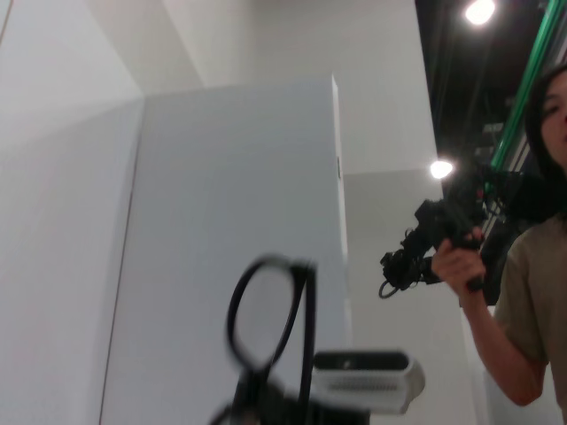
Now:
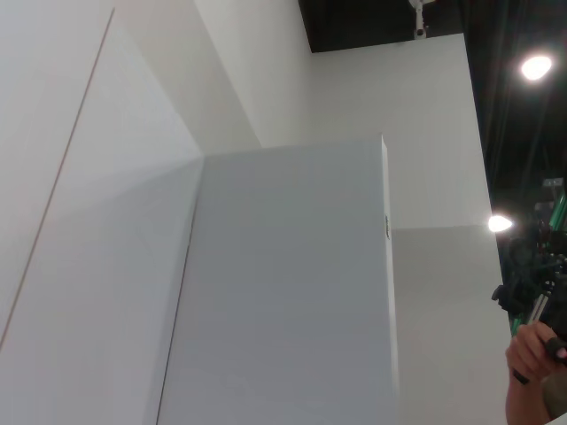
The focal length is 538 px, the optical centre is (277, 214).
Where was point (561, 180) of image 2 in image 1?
[501, 125]
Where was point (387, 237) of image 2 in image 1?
[338, 178]
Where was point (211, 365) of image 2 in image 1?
[160, 313]
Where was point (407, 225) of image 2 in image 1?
[355, 170]
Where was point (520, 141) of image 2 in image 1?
[463, 87]
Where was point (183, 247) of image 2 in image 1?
[126, 193]
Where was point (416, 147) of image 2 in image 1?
[364, 92]
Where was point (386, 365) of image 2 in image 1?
[339, 304]
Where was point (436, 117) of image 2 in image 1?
[383, 60]
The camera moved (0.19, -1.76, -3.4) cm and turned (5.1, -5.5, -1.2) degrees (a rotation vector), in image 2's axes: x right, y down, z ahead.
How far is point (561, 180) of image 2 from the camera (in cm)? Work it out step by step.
Match in image 1: (501, 125)
Lens distortion: small
With the camera's turn undone = (501, 125) rotated by (-5.1, 5.5, 1.2) degrees = (563, 176)
Parallax in y = 176 - 180 = -4 px, too small to triangulate
Depth by eye ≈ 416.5 cm
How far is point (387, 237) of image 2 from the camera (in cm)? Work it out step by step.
Match in image 1: (338, 178)
Lens distortion: small
With the camera's turn undone = (338, 178) rotated by (-5.1, 5.5, 1.2) degrees = (391, 228)
Parallax in y = 228 - 237 = -9 px, too small to triangulate
Depth by eye ≈ 100.6 cm
